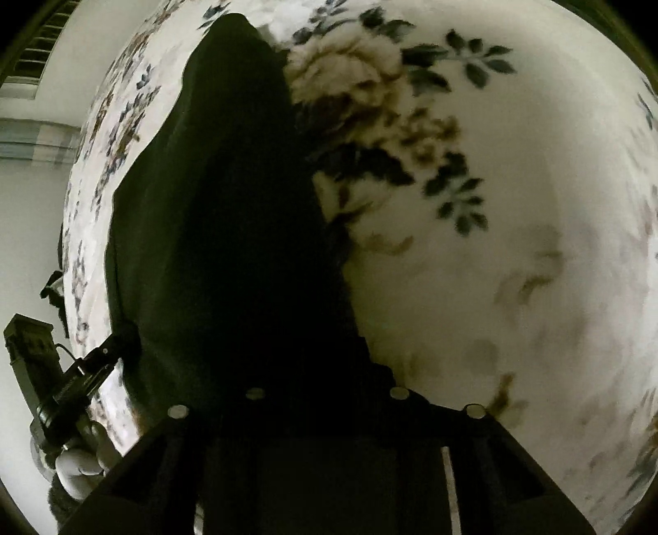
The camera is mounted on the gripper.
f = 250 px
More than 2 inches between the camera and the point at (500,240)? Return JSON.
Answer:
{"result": true}
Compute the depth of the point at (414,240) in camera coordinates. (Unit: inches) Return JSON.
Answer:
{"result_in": 3.8}
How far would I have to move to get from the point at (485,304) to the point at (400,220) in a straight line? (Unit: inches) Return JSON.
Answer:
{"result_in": 1.9}
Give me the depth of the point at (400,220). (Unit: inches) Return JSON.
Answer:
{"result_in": 3.9}
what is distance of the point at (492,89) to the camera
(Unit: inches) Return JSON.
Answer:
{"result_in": 3.0}
